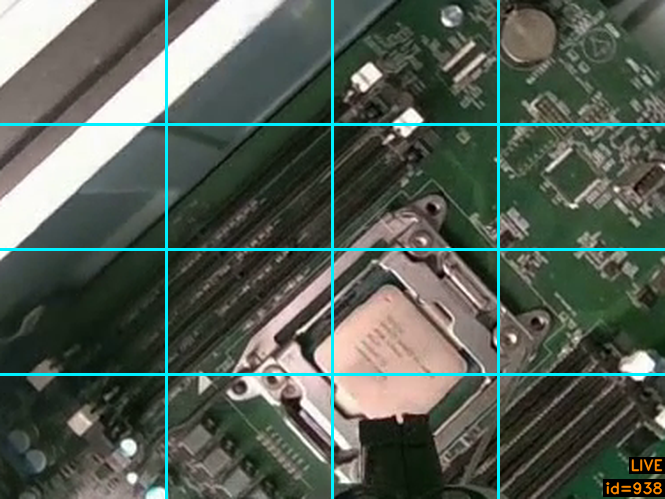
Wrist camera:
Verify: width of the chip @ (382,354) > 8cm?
nope
